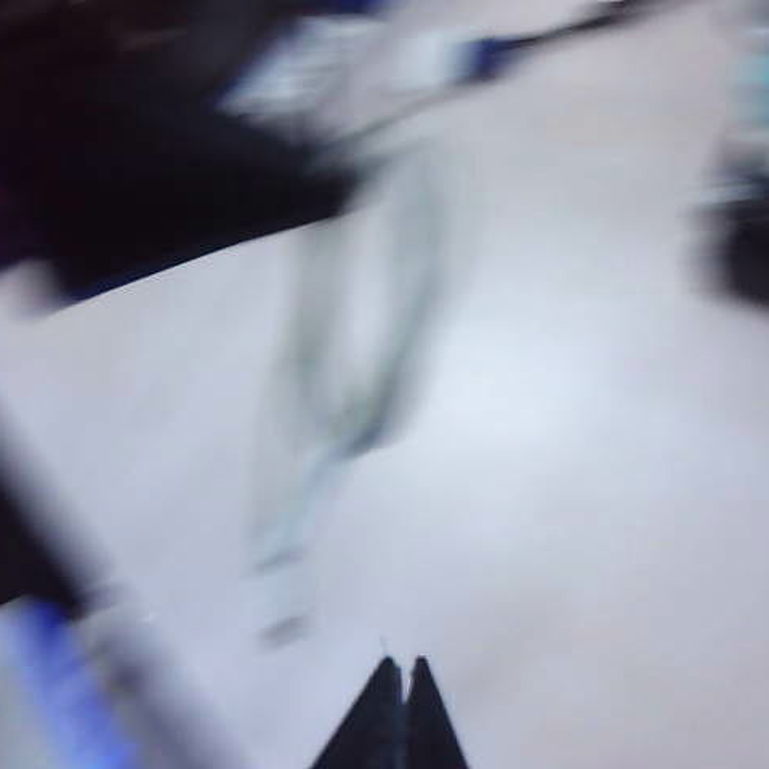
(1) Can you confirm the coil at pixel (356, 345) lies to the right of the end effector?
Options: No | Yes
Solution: No
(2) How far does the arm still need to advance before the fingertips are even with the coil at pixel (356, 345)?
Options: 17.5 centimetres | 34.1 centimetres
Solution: 34.1 centimetres
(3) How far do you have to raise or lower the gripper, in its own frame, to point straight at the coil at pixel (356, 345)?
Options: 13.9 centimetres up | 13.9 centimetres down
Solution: 13.9 centimetres down
